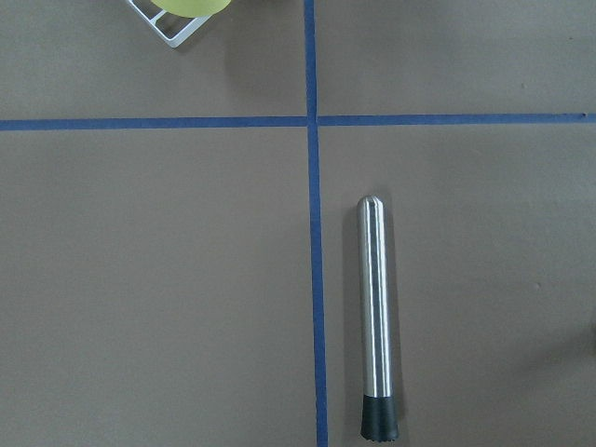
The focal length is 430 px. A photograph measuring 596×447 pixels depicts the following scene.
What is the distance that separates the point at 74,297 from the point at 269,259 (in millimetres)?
176

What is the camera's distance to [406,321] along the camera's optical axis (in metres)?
0.395

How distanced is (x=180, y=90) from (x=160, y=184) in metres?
0.090

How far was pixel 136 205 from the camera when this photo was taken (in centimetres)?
39.4

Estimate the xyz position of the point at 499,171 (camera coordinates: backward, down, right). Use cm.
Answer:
(-41.1, -5.2, 19.1)

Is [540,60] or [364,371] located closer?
[364,371]

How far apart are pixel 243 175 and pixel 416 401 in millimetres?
258

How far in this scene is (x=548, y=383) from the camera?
0.396m

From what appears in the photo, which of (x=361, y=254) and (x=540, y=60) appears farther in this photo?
(x=540, y=60)

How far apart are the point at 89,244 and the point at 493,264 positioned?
369mm

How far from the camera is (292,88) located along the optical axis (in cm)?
40.9

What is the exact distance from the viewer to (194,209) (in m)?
0.396

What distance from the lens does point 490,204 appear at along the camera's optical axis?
0.408 metres

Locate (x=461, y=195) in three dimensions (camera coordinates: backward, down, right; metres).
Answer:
(-0.408, -0.029, 0.153)

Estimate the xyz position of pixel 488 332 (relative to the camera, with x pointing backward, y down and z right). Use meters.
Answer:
(-0.397, 0.098, 0.174)

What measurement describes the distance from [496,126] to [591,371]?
0.802 ft

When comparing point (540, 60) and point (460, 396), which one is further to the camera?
point (540, 60)

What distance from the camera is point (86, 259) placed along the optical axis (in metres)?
0.388

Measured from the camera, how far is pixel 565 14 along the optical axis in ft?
1.403

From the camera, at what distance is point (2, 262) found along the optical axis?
38.5 cm

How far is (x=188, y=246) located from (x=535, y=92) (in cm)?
36.2
